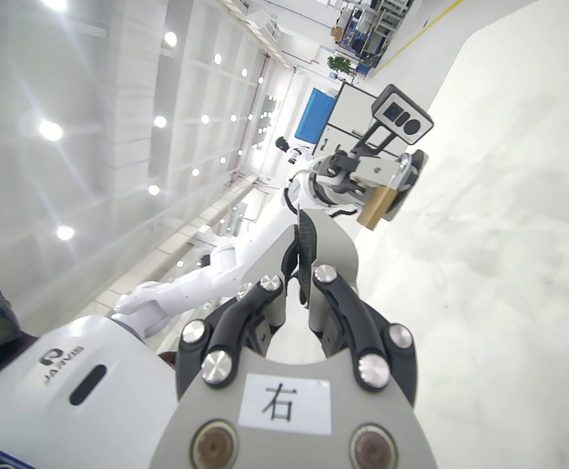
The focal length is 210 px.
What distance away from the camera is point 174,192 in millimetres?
4657

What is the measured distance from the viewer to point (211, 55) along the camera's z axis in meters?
3.99

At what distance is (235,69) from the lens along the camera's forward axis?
4799mm

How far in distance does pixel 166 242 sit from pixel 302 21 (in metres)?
6.21

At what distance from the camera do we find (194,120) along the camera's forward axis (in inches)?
169.19

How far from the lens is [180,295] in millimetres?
526

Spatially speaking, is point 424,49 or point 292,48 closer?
point 424,49

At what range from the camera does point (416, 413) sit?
0.729 ft

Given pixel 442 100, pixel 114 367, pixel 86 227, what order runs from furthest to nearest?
pixel 86 227 → pixel 442 100 → pixel 114 367

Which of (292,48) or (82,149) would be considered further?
(292,48)

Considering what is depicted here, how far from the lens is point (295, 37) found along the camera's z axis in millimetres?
5265

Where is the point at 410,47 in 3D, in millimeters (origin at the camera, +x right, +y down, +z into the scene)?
(2059, -3026, 3368)

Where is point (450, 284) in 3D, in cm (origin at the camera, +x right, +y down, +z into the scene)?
(19.8, 7.3, 25.0)

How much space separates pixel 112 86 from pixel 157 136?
1.11m

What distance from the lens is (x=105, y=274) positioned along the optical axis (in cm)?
376.5

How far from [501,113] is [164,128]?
460.5cm

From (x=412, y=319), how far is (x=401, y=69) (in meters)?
4.43

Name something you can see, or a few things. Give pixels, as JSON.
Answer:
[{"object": "padlock", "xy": [376, 205]}]
